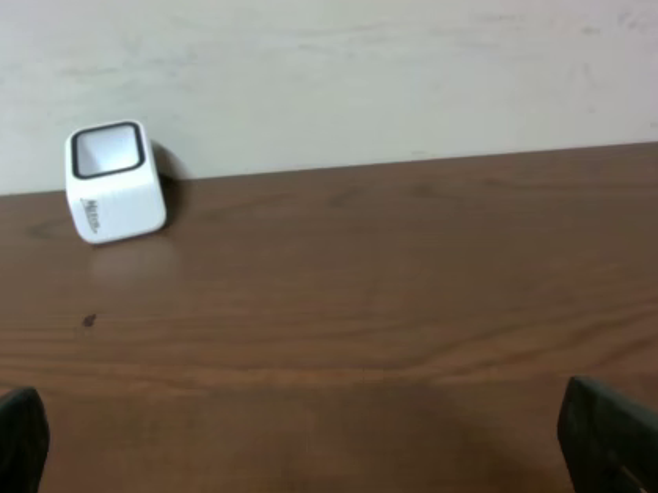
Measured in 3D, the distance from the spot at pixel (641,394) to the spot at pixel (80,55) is 58.4 cm.
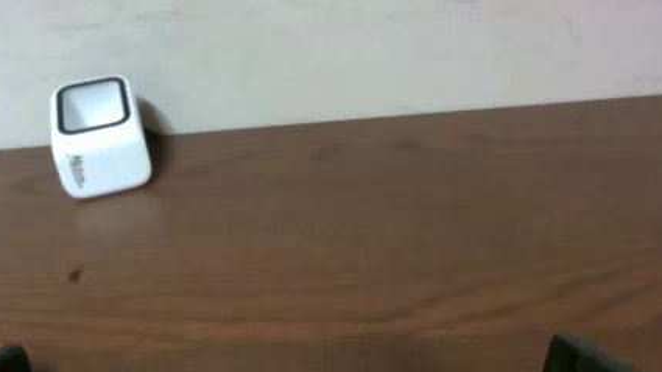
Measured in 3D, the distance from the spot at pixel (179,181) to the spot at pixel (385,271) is 24.4 cm.
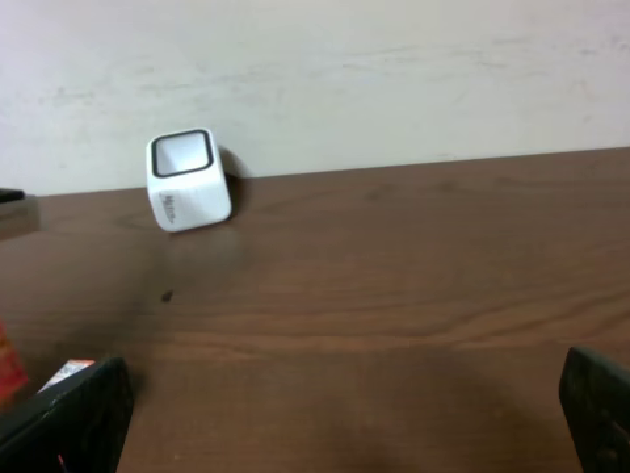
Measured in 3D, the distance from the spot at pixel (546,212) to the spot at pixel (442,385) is 25.9 cm.
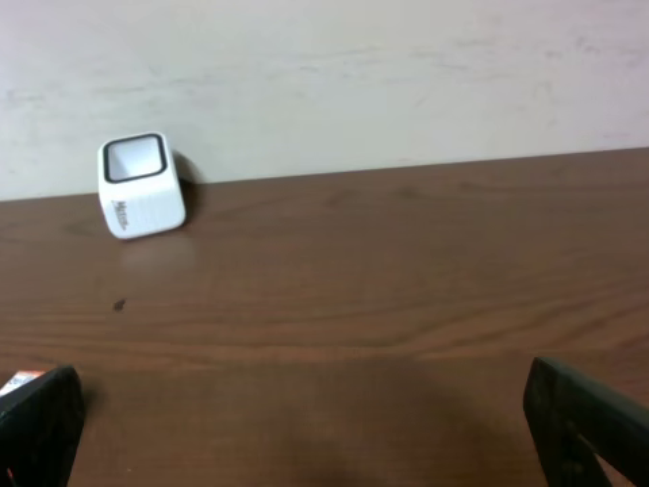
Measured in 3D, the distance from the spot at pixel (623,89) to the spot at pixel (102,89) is 65.3 cm.
